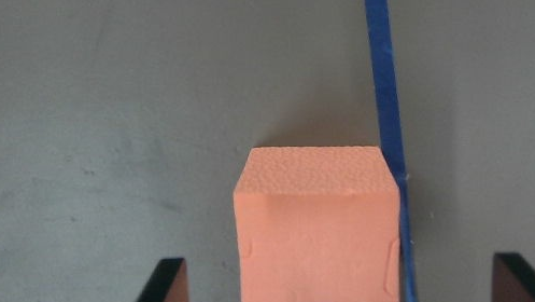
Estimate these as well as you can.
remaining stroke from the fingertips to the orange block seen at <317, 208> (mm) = 9
